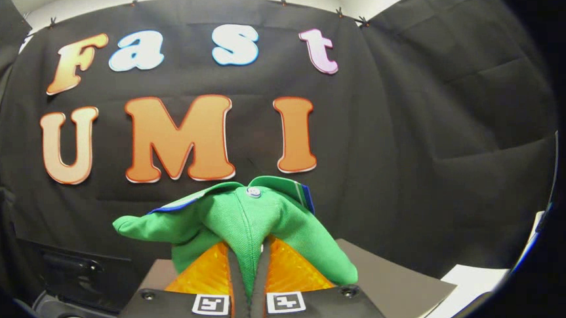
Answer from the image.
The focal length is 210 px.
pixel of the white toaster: white toaster not visible
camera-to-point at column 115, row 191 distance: 55.7 cm
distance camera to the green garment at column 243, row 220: 12.9 cm
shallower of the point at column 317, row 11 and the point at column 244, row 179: the point at column 244, row 179
